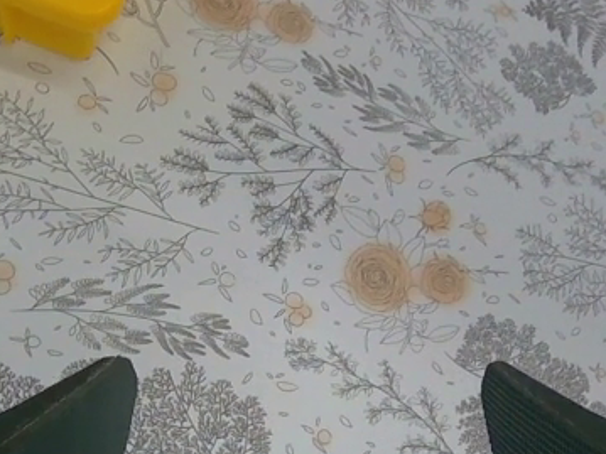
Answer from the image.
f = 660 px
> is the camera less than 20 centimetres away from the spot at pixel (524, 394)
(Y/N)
Y
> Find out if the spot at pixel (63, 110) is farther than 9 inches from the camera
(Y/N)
Y
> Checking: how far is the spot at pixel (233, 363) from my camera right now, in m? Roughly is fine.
0.33
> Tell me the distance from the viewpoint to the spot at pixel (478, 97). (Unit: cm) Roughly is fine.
43
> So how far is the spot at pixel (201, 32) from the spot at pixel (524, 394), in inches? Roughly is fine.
12
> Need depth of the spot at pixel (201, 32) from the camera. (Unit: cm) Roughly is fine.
38
